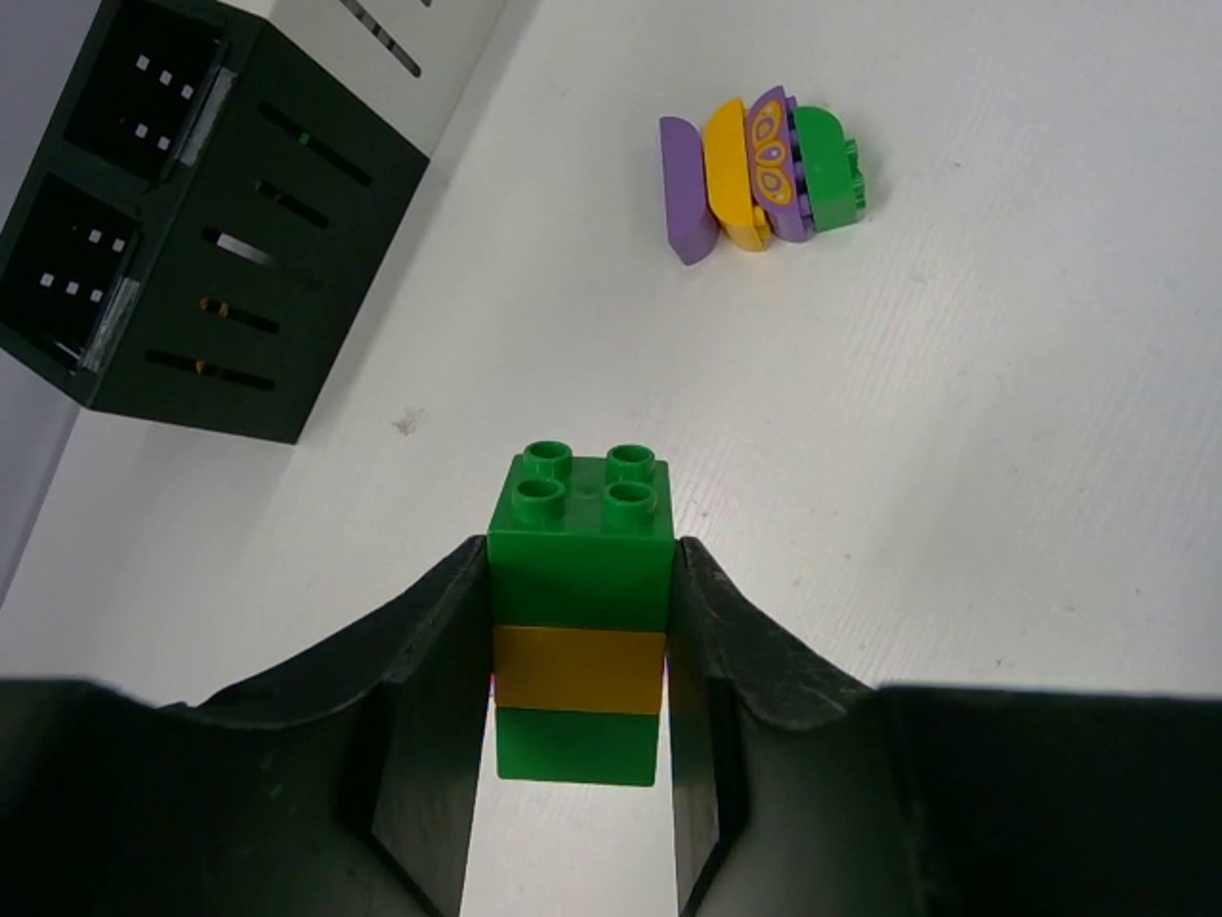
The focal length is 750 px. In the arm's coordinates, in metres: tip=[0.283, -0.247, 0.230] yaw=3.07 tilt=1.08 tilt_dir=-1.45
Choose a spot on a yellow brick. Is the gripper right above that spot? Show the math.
Yellow brick: at (575, 669)
Spot straight below the gripper: (575, 555)
Error right in the image ~ 0.004 m
Error up in the image ~ -0.022 m
Image right, in the arm's axes = (cos(yaw), sin(yaw)) = (cos(3.07), sin(3.07)) = (-0.997, 0.072)
Image up, in the arm's axes = (-sin(yaw), cos(yaw)) = (-0.072, -0.997)
Move = error right * image right + error up * image up = 0.004 * (-0.997, 0.072) + (-0.022) * (-0.072, -0.997) = (-0.002, 0.022) m
Target = tip + move = (0.283, -0.247) + (-0.002, 0.022) = (0.281, -0.225) m
Length of the move = sqrt((-0.002)**2 + 0.022**2) = 0.022 m
Lined up (within 0.02 m)? 0.022 >= 0.02, so no
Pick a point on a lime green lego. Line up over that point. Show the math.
Lime green lego: at (829, 157)
Spot straight below the gripper: (575, 555)
Error right in the image ~ 0.048 m
Error up in the image ~ 0.179 m
Image right, in the arm's axes = (cos(yaw), sin(yaw)) = (cos(3.07), sin(3.07)) = (-0.997, 0.072)
Image up, in the arm's axes = (-sin(yaw), cos(yaw)) = (-0.072, -0.997)
Move = error right * image right + error up * image up = 0.048 * (-0.997, 0.072) + 0.179 * (-0.072, -0.997) = (-0.061, -0.175) m
Target = tip + move = (0.283, -0.247) + (-0.061, -0.175) = (0.222, -0.422) m
Length of the move = sqrt((-0.061)**2 + (-0.175)**2) = 0.185 m
Already lined up (within 0.02 m)? 0.185 >= 0.02, so no
